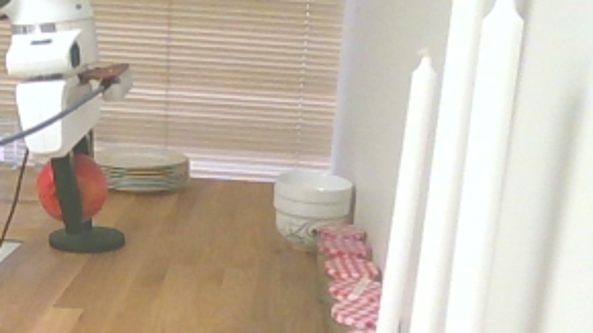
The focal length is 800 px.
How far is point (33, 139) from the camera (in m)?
0.78
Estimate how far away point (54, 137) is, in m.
0.78
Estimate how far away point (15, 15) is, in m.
0.81
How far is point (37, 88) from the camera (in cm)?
77.1
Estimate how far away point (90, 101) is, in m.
0.90
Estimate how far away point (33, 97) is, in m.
0.77
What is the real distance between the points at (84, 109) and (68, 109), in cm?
6.5
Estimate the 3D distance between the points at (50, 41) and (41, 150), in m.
0.11
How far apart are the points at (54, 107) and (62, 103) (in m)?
0.009
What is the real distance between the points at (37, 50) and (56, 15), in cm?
4.7
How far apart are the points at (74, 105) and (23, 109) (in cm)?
7.4
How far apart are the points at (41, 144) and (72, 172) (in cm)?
6.9
